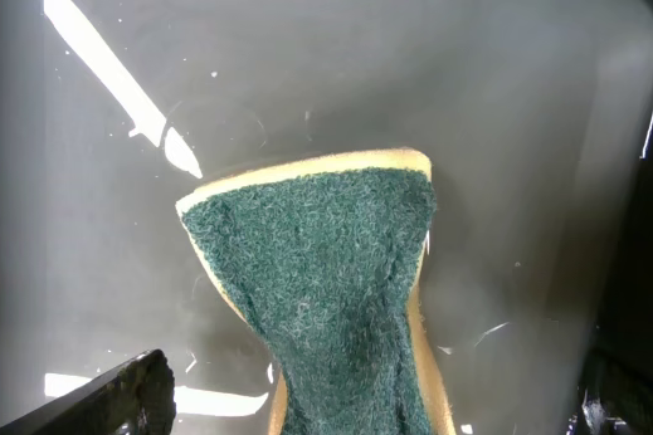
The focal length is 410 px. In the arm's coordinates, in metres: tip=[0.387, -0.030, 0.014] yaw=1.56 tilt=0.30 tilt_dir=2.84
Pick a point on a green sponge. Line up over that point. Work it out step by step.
Green sponge: at (332, 314)
Spot straight below the gripper: (373, 371)
Offset right in the picture ≈ -0.009 m
Offset up in the picture ≈ 0.016 m
Picture right, in the arm's axes = (cos(yaw), sin(yaw)) = (cos(1.56), sin(1.56)) = (0.011, 1.000)
Picture up, in the arm's axes = (-sin(yaw), cos(yaw)) = (-1.000, 0.011)
Move = offset right * picture right + offset up * picture up = -0.009 * (0.011, 1.000) + 0.016 * (-1.000, 0.011) = (-0.016, -0.009) m
New position = tip + move = (0.387, -0.030) + (-0.016, -0.009) = (0.371, -0.039) m
Distance to move = sqrt((-0.016)^2 + (-0.009)^2) = 0.018 m
Lined up before moving (within 0.02 m)? 0.018 < 0.02, so yes
